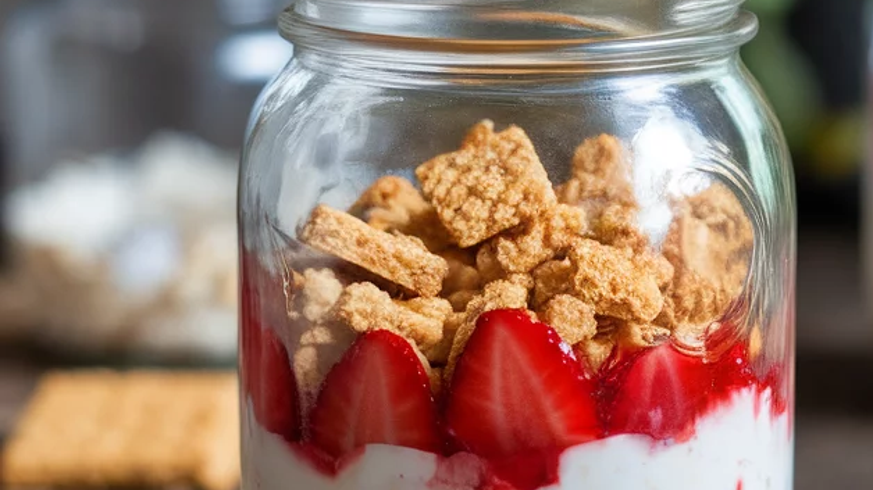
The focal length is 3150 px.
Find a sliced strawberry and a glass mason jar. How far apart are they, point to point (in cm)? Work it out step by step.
Sliced strawberry: pixel (520, 399), depth ≈ 43.8 cm
Glass mason jar: pixel (519, 347), depth ≈ 43.7 cm
Difference in the image plane ≈ 0.7 cm
Depth difference = 43.8 - 43.7 = 0.1 cm
Distance = √(difference in the image plane² + depth difference²) = √(0.7² + 0.1²) = 0.7 cm
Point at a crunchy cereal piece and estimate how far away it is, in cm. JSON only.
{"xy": [706, 257], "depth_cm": 45.4}
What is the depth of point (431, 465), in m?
0.443
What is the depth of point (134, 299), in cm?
65.8
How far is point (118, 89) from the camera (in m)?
0.696
